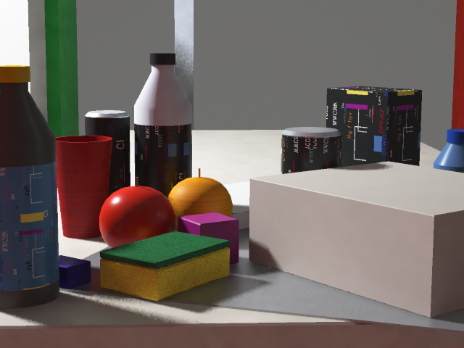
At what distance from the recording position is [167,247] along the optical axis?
33.24 inches

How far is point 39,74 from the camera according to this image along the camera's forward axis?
83.22 inches

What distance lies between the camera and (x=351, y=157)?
1.119m

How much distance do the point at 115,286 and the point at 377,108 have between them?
1.368 ft

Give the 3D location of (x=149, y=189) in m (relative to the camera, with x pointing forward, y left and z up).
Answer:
(0.941, 0.083, -0.016)

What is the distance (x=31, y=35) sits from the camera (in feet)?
6.569

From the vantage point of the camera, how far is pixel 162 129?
41.94 inches

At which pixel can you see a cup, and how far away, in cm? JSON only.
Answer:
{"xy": [83, 183], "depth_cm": 102.3}

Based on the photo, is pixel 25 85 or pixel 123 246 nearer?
pixel 25 85

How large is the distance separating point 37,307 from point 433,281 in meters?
0.330

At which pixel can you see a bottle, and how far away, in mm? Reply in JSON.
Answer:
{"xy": [162, 128], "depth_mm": 1065}

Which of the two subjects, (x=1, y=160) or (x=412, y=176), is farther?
(x=412, y=176)

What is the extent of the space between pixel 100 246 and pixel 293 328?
323 mm

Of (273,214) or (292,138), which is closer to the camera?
(273,214)

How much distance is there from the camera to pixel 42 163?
2.527ft

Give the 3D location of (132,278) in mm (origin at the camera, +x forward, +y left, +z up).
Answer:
(808, 87, -90)

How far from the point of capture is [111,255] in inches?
32.29

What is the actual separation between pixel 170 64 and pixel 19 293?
0.391 metres

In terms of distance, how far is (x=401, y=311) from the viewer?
30.38 inches
